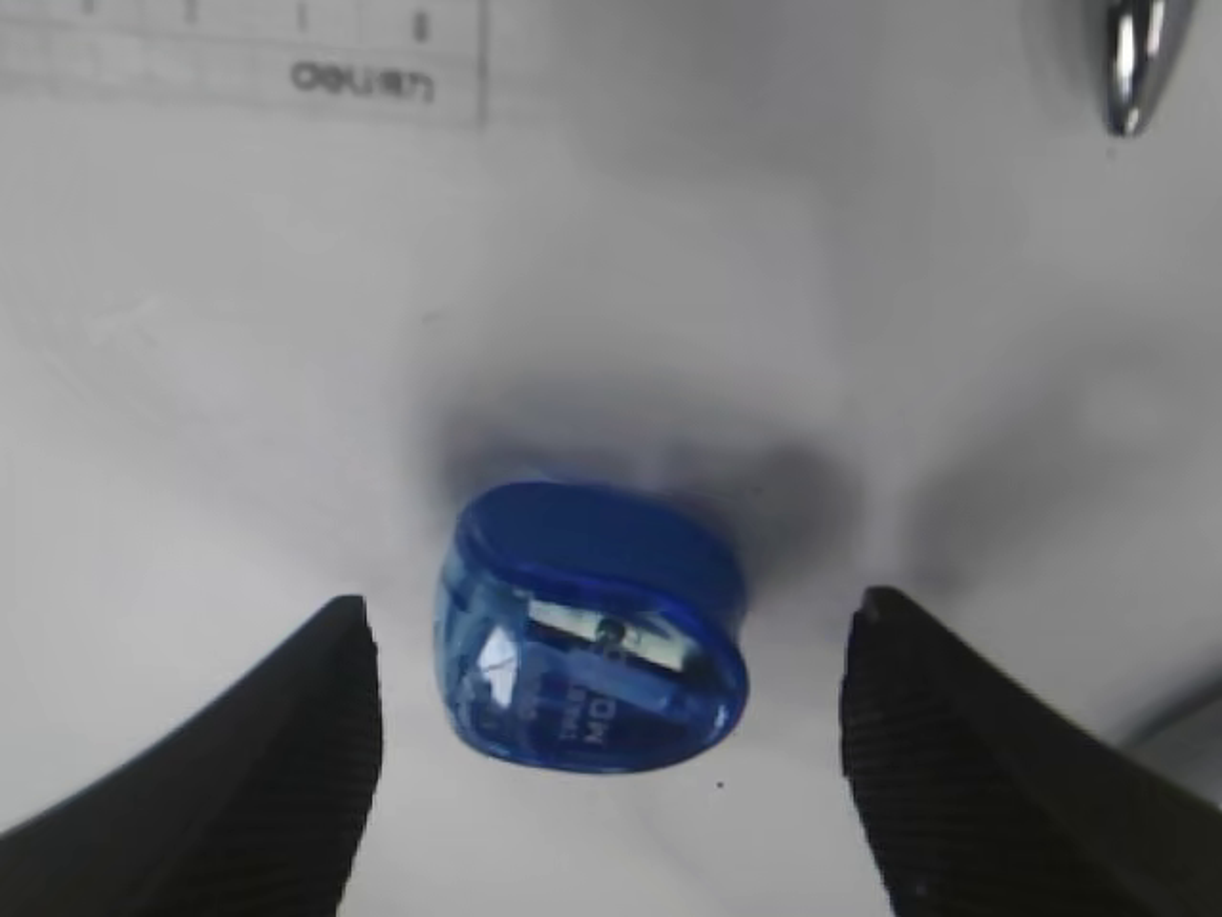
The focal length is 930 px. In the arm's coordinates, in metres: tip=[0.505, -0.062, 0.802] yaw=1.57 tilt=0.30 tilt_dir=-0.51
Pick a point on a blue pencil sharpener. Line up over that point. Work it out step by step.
Blue pencil sharpener: pixel (592, 606)
Going straight down, the gripper lands at: (605, 618)
Error right in the picture ≈ -0.001 m
Error up in the picture ≈ 0.008 m
Picture right, in the arm's axes = (cos(yaw), sin(yaw)) = (cos(1.57), sin(1.57)) = (0.001, 1.000)
Picture up, in the arm's axes = (-sin(yaw), cos(yaw)) = (-1.000, 0.001)
Move = error right × picture right + error up × picture up = -0.001 × (0.001, 1.000) + 0.008 × (-1.000, 0.001) = (-0.008, -0.001) m
Goal = tip + move = (0.505, -0.062) + (-0.008, -0.001) = (0.497, -0.063) m
Length of the move = √((-0.008)² + (-0.001)²) = 0.008 m
Lined up already (within 0.02 m)? 0.008 < 0.02, so yes
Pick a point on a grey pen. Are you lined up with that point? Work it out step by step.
Grey pen: pixel (1148, 29)
Going straight down, the gripper lands at: (605, 618)
Error right in the picture ≈ 0.045 m
Error up in the picture ≈ 0.072 m
Picture right, in the arm's axes = (cos(yaw), sin(yaw)) = (cos(1.57), sin(1.57)) = (0.001, 1.000)
Picture up, in the arm's axes = (-sin(yaw), cos(yaw)) = (-1.000, 0.001)
Move = error right × picture right + error up × picture up = 0.045 × (0.001, 1.000) + 0.072 × (-1.000, 0.001) = (-0.072, 0.045) m
Goal = tip + move = (0.505, -0.062) + (-0.072, 0.045) = (0.433, -0.017) m
Length of the move = √((-0.072)² + 0.045²) = 0.085 m
Lined up (within 0.02 m)? 0.085 ≥ 0.02, so no
